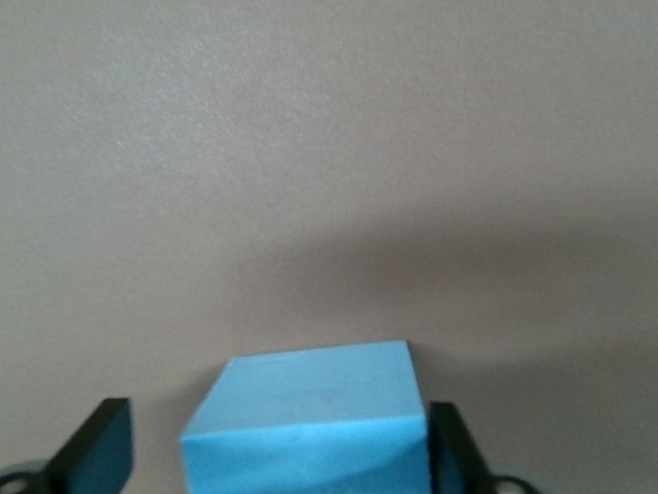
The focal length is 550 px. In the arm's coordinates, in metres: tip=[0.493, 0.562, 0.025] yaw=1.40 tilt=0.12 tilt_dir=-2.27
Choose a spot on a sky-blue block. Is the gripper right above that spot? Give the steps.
Sky-blue block: at (306, 442)
Where the gripper would land: (284, 416)
Gap right in the image ≈ 0.011 m
Gap up in the image ≈ 0.007 m (measured in the arm's xy plane; from this camera angle, the point appears below the landing spot)
Image right, in the arm's axes = (cos(yaw), sin(yaw)) = (cos(1.40), sin(1.40)) = (0.170, 0.985)
Image up, in the arm's axes = (-sin(yaw), cos(yaw)) = (-0.985, 0.170)
Move = gap right × image right + gap up × image up = 0.011 × (0.170, 0.985) + 0.007 × (-0.985, 0.170) = (-0.005, 0.012) m
Goal = tip + move = (0.493, 0.562) + (-0.005, 0.012) = (0.488, 0.574) m
Distance to move = √((-0.005)² + 0.012²) = 0.013 m
Lined up (within 0.02 m)? 0.013 < 0.02, so yes
